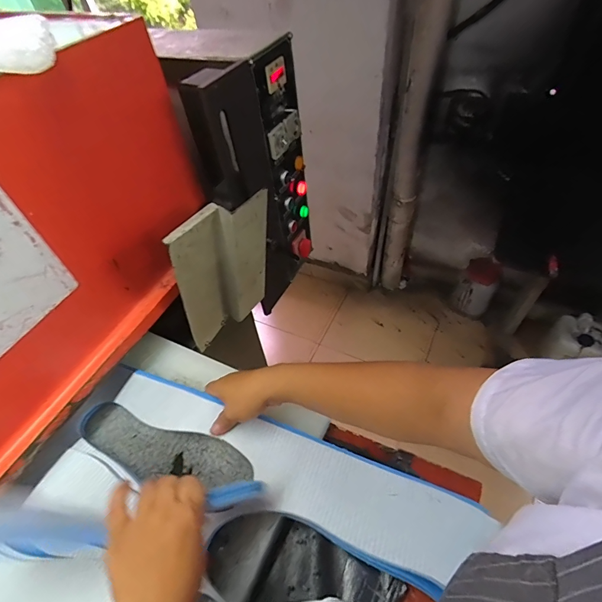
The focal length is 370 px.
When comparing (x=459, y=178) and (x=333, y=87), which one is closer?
(x=333, y=87)

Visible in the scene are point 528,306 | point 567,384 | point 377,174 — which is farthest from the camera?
point 528,306

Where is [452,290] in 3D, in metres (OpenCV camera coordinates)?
(0.745, -0.051, 1.807)

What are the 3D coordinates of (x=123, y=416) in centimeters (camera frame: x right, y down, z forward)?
(-26.9, 17.4, 55.4)

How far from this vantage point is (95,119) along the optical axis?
0.434 m

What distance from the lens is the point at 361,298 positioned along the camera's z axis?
78.47 inches

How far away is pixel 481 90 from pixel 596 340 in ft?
3.450

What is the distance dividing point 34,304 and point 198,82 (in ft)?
1.160

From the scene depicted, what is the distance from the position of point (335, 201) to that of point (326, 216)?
0.115 metres

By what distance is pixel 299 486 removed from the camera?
17.77 inches

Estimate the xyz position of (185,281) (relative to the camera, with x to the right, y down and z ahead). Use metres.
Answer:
(-0.173, -0.030, 0.550)

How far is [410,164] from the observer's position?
141.7 centimetres

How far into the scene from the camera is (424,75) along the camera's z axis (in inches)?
45.45

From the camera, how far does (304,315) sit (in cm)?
198.3

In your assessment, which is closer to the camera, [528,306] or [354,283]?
[528,306]

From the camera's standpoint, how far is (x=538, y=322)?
1.631m

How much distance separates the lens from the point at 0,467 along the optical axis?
43.1cm

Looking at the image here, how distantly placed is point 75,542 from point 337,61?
134.2 centimetres

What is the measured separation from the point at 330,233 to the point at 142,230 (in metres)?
1.368

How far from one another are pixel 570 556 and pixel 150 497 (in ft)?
1.076

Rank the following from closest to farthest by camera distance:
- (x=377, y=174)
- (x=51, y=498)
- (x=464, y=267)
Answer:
(x=51, y=498) → (x=377, y=174) → (x=464, y=267)

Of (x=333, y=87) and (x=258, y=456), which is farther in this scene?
(x=333, y=87)

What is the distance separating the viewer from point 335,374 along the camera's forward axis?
1.434 ft
